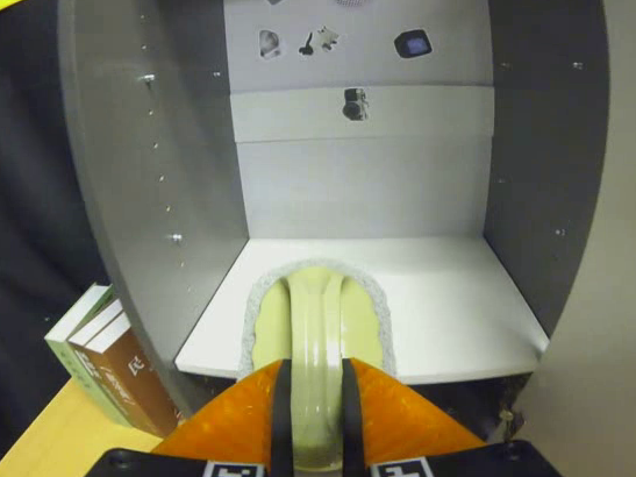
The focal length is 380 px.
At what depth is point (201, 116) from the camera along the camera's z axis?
1.257 ft

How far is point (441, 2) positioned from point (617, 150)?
35.7cm

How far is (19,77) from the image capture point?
1.730 ft

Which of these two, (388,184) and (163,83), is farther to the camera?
(388,184)

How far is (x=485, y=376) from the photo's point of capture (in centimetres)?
28.6

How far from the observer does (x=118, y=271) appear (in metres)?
0.245

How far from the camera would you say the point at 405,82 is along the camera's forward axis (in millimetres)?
447

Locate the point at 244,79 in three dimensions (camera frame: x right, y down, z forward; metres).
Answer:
(-0.099, -0.243, 0.464)

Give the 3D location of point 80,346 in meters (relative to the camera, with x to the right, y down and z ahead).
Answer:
(-0.302, 0.165, 0.404)

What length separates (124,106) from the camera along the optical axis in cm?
23.7

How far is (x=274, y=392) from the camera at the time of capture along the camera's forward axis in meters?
0.121

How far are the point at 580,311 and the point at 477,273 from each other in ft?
0.607

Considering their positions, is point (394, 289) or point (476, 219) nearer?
point (394, 289)

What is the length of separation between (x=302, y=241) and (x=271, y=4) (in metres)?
0.386

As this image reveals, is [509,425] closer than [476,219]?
Yes

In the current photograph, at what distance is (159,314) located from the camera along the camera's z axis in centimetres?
29.8

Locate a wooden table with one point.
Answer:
(52, 460)

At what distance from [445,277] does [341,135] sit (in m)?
0.248
